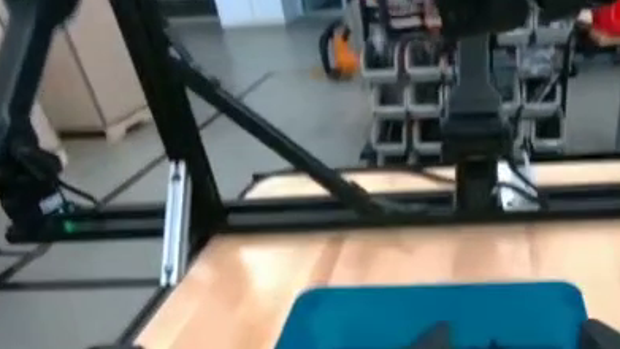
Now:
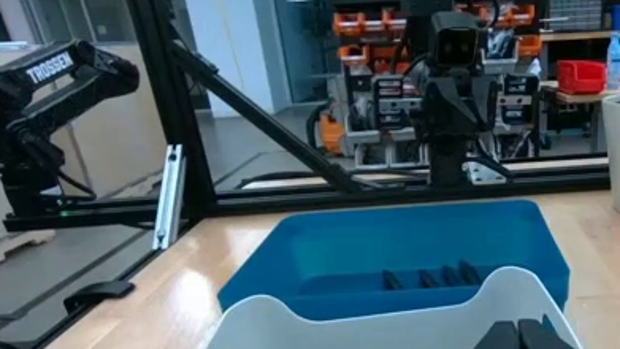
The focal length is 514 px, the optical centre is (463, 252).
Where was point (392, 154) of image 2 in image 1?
[410, 93]
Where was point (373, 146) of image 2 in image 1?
[390, 86]
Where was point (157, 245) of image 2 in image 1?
[166, 280]
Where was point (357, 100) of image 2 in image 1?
[373, 34]
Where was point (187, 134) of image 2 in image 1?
[192, 150]
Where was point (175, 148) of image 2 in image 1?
[178, 165]
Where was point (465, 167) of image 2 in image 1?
[495, 191]
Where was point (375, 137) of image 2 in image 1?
[392, 78]
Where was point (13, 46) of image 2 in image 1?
out of view
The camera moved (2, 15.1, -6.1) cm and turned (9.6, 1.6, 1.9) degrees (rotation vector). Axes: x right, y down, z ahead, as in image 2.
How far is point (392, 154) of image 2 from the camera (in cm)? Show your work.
Same point in image 1: (410, 93)
Lens distortion: small
With the camera's turn undone = (410, 93) rotated by (-9.6, -1.6, -1.9) degrees = (394, 185)
Parallax in y = 185 - 154 = 31 px
Pixels from centre = 185 - 252 = -67 px
Depth = (focal length × move down - pixels from centre × move ahead) / parallax = (514 × 15.1 - (-67) × (-6.1)) / 31 = (7761.4 - 408.7) / 31 = 7352.7 / 31 = 237.2 cm
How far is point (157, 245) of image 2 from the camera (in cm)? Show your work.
Same point in image 1: (166, 280)
Lens distortion: small
With the camera's turn undone = (166, 280) rotated by (-9.6, -1.6, -1.9) degrees = (141, 380)
Parallax in y = 380 - 245 = 135 px
Pixels from centre = 380 - 252 = 128 px
Depth = (focal length × move down - pixels from centre × move ahead) / parallax = (514 × 15.1 - 128 × (-6.1)) / 135 = (7761.4 - (-780.8)) / 135 = 8542.2 / 135 = 63.3 cm
